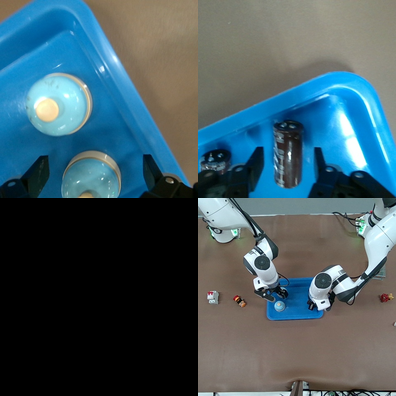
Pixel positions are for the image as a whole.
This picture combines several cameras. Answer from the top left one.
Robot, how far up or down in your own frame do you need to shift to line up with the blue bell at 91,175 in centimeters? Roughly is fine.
down 1
